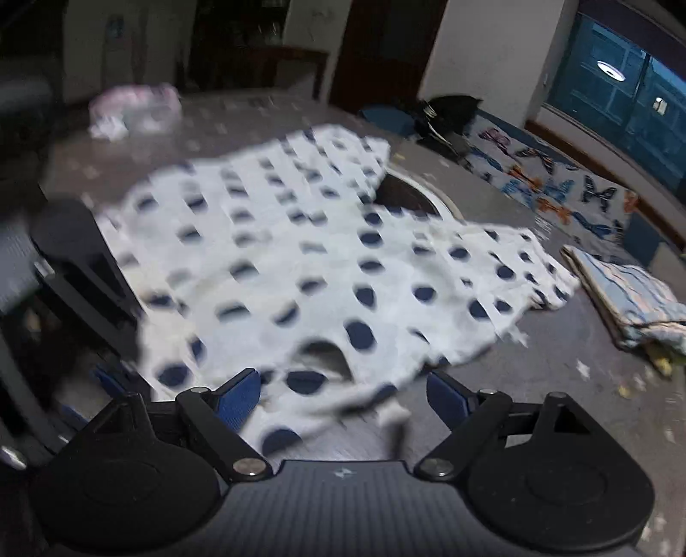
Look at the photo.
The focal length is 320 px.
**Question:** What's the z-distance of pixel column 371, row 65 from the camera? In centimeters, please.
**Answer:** Approximately 209 centimeters.

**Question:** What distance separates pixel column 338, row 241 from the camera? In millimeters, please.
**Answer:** Approximately 279 millimeters.

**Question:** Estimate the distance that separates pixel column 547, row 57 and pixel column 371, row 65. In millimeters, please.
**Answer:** Approximately 1384 millimeters.

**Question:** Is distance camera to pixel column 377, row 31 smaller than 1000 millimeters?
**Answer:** No.

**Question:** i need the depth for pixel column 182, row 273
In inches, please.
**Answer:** Approximately 8 inches.

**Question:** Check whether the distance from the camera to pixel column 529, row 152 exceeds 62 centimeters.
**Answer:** Yes.

